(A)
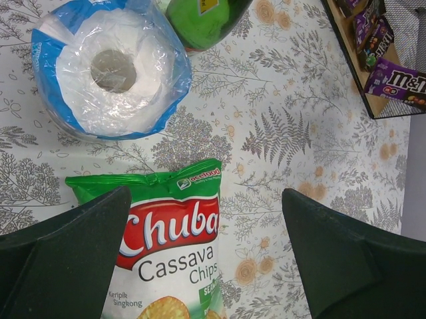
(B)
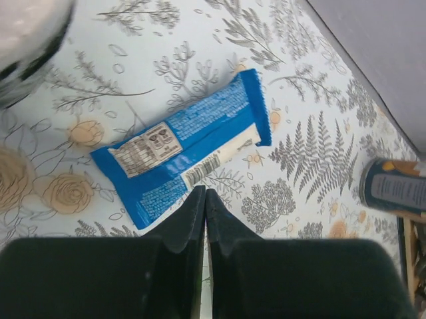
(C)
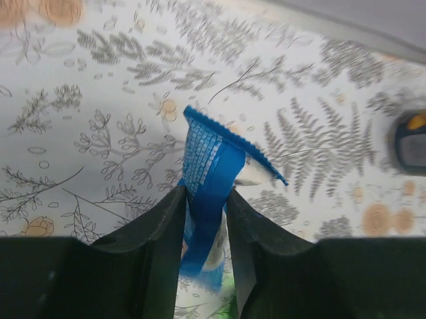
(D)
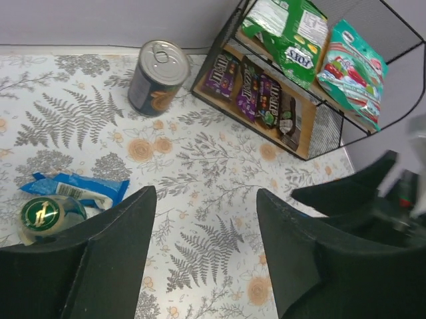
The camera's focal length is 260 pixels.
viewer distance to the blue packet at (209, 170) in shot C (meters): 0.13
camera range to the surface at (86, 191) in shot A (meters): 0.24
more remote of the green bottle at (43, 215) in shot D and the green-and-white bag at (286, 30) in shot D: green-and-white bag
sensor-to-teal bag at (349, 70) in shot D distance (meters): 0.41
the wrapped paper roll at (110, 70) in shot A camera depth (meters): 0.19
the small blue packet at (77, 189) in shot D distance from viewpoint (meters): 0.34
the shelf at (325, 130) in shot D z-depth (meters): 0.65
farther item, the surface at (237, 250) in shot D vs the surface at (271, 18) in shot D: surface at (237, 250) in shot D
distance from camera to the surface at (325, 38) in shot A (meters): 0.48
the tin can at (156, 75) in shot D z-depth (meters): 0.36
